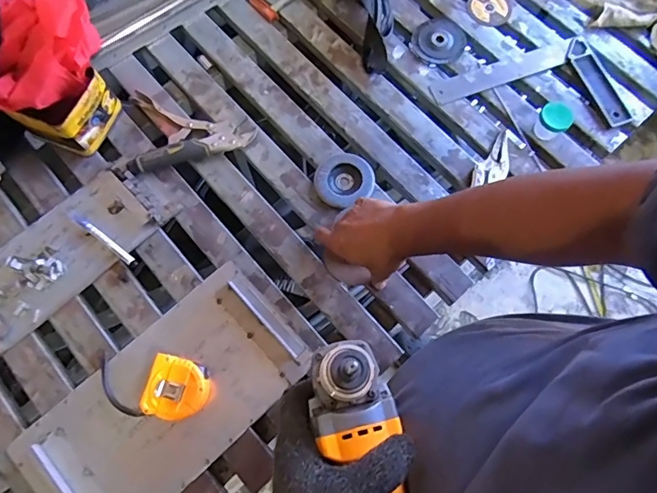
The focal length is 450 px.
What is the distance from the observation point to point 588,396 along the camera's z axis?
25.8 cm

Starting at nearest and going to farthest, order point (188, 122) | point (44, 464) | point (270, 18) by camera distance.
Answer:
point (44, 464) < point (188, 122) < point (270, 18)

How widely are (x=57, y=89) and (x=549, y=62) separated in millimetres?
795

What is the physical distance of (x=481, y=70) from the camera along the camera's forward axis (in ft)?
2.57

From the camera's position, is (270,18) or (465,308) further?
(465,308)

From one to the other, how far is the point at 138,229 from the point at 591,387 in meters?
0.63

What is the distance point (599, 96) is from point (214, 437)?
2.695ft

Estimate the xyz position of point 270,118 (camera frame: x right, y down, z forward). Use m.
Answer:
(-0.096, -0.215, 0.753)

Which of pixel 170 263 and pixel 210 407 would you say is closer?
pixel 210 407

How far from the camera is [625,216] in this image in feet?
1.19

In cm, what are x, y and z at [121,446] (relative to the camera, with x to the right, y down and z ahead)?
(-27.5, 26.6, 60.1)

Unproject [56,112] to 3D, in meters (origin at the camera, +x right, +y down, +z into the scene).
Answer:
(-0.414, -0.205, 0.691)

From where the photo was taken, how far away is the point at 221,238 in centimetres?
69.2

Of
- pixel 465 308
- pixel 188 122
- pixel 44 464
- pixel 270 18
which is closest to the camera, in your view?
pixel 44 464

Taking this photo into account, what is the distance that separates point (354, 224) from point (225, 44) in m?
0.45

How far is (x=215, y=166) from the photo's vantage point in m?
0.73

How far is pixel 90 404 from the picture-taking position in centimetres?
61.3

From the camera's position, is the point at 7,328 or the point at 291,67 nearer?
the point at 7,328

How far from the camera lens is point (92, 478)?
592 millimetres

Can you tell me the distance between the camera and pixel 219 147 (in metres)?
0.72

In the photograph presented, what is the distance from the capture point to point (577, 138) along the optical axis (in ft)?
2.44

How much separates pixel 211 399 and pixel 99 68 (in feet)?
1.96

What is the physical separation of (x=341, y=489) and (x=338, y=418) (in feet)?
0.17
